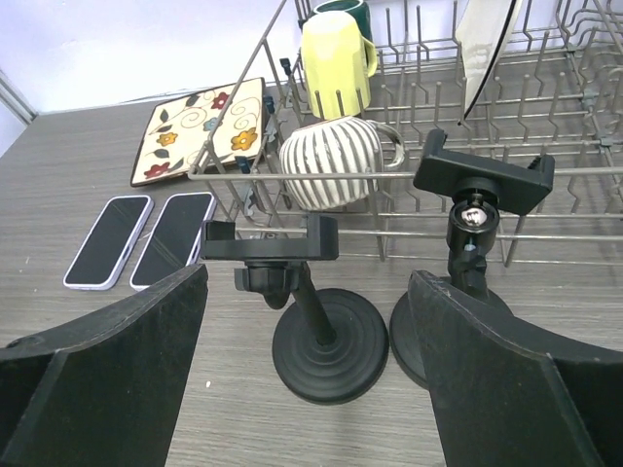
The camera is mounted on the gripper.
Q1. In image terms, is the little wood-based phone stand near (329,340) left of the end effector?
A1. No

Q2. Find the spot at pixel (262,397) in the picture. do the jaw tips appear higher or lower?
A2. Higher

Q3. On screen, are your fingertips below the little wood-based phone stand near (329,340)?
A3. No

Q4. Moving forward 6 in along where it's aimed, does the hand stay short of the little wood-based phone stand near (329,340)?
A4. No

